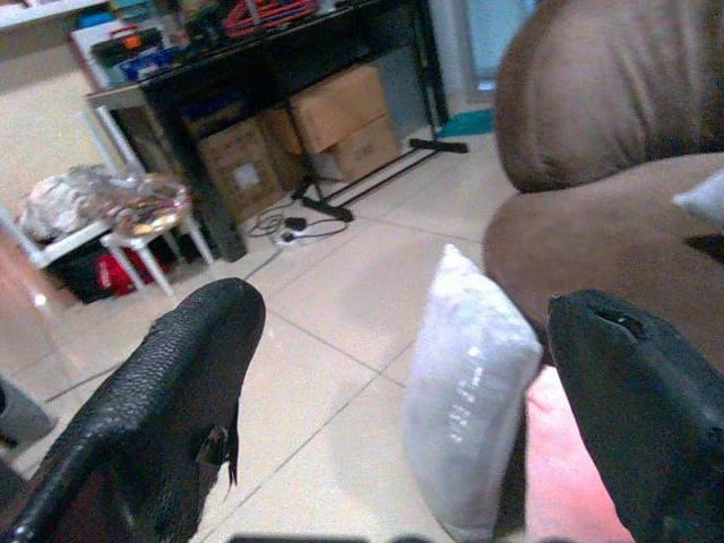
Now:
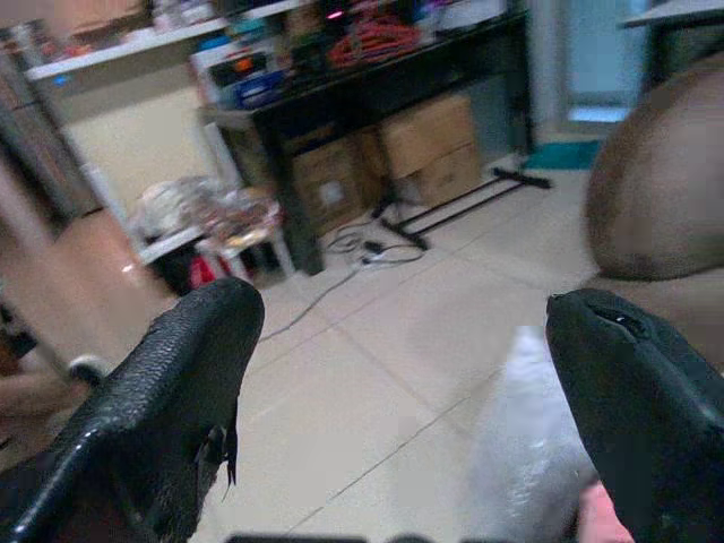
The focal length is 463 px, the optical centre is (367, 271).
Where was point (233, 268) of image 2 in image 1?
[145, 260]
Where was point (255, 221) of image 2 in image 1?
[162, 205]
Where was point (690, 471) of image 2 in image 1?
on the gripper
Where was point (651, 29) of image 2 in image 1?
out of view
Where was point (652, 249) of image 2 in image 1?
[562, 155]
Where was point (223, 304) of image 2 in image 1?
on the gripper
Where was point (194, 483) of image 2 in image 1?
on the gripper
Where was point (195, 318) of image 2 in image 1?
on the gripper
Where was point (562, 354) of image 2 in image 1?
on the gripper
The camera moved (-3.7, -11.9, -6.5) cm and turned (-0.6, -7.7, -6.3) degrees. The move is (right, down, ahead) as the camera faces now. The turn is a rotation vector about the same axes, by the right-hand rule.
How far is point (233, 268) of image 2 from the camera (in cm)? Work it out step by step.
In image 1: (145, 260)
Lens distortion: small
With the camera's turn undone = (145, 260) rotated by (0.6, 7.7, 6.3) degrees = (220, 236)
Parallax in y = 236 - 268 = -32 px
Pixels from centre = 236 - 271 = -35 px
Depth = (focal length · move down - pixels from centre · move ahead) / parallax = (463 · (-11.9) - (-35) · (-6.5)) / (-32) = (-5509.7 - 227.5) / (-32) = -5737.2 / (-32) = 179.3 cm
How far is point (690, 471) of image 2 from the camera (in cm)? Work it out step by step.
In image 1: it moves with the camera, so can't triangulate
Depth ≈ 6.1 cm
